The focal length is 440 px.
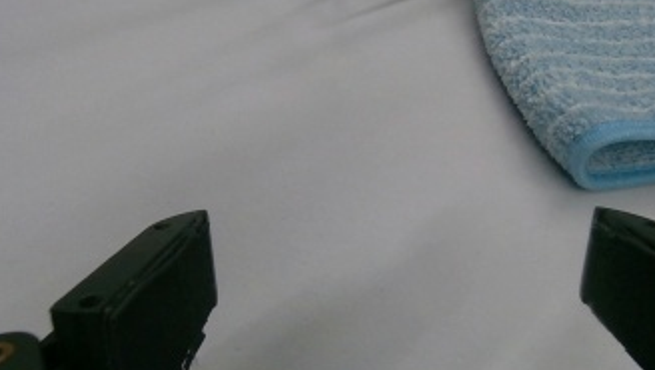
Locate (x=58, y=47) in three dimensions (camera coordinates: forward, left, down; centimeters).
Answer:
(20.3, 12.0, -6.1)

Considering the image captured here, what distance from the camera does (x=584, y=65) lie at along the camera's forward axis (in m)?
0.18

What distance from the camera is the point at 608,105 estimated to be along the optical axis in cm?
15.8

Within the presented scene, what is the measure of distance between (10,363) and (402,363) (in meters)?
0.10

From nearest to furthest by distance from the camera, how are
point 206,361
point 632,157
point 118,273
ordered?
1. point 118,273
2. point 206,361
3. point 632,157

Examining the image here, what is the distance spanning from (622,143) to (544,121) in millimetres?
30

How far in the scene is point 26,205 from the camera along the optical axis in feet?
0.50

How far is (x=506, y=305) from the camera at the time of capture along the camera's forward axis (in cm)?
13.7

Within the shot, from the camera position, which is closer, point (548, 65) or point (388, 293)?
point (388, 293)

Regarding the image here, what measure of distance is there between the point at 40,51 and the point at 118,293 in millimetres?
182

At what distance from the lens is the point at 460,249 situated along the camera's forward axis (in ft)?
0.49

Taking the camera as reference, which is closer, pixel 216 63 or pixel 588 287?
pixel 588 287

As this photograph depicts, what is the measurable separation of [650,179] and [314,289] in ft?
0.46

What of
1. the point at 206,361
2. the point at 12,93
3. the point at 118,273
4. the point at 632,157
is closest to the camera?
the point at 118,273

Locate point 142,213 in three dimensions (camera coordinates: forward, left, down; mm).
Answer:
(154, 64, 10)

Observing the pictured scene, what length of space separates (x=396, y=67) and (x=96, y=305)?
17.3 cm

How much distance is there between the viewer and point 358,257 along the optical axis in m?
0.15

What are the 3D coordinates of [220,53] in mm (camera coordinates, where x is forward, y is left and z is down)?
(205, 49, -60)

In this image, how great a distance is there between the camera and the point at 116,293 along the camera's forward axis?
0.214 feet

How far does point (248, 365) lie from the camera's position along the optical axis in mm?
124

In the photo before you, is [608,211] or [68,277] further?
[68,277]

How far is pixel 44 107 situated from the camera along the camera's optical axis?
0.18 m
